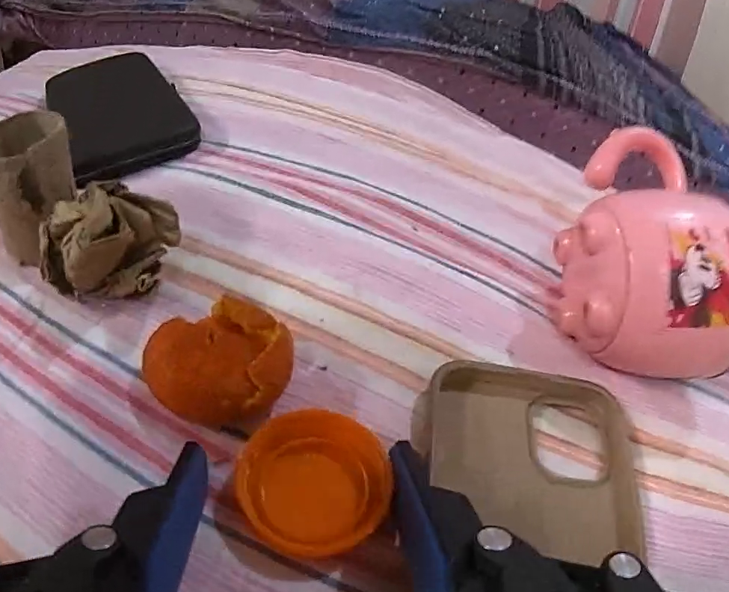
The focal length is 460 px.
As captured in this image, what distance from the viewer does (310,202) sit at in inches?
7.93

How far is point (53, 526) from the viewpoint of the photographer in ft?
0.290

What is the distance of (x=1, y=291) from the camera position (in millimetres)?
138

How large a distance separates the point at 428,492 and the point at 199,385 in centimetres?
6.4

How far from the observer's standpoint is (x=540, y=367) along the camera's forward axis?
16.2 cm

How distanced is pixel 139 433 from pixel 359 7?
2.578 feet

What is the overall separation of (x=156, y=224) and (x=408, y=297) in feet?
0.311

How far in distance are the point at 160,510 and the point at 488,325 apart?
132 mm

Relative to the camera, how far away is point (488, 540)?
0.075m

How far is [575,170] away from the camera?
26.6cm

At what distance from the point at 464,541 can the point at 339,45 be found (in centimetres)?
73.6

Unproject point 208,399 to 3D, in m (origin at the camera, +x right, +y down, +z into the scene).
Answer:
(-0.040, 0.027, 0.113)

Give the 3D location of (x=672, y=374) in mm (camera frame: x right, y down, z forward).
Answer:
(123, 27, 151)

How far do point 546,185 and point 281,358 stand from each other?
0.634 ft

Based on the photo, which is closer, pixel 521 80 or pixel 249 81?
pixel 249 81

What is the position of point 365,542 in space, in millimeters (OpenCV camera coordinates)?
(2, 63, 107)

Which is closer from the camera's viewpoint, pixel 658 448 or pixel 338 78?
pixel 658 448

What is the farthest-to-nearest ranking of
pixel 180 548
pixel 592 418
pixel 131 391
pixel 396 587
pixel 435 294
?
pixel 435 294
pixel 592 418
pixel 131 391
pixel 396 587
pixel 180 548

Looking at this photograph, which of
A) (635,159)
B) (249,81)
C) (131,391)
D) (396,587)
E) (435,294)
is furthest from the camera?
(635,159)

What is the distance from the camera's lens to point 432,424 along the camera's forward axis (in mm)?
131

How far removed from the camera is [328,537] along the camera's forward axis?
0.324ft

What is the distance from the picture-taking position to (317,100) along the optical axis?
0.863 ft

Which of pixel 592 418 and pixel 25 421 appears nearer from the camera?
pixel 25 421
